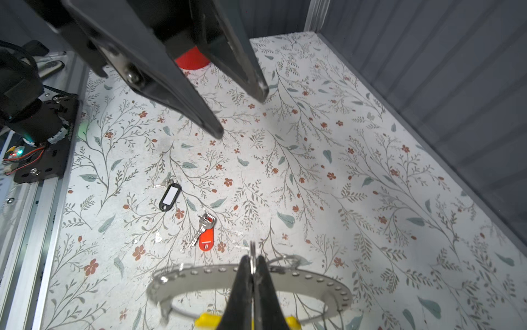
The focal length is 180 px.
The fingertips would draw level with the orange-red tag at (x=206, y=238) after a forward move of 14.8 centimeters.
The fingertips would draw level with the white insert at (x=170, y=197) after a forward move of 20.1 centimeters.
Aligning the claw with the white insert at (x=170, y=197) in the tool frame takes 14.1 centimeters to the left and 11.0 centimeters down.
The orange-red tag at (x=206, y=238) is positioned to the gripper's left.
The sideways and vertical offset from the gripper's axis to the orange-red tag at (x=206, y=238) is 7.2 centimeters to the left and 14.6 centimeters down.
